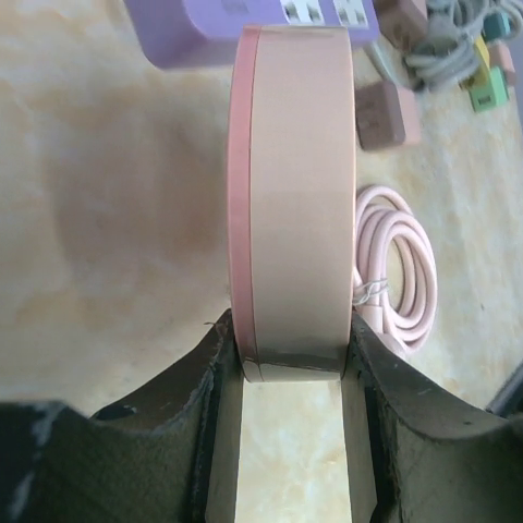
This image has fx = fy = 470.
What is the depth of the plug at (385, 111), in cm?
29.9
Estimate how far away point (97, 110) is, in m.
0.173
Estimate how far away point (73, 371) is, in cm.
15.5
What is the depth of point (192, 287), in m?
0.195
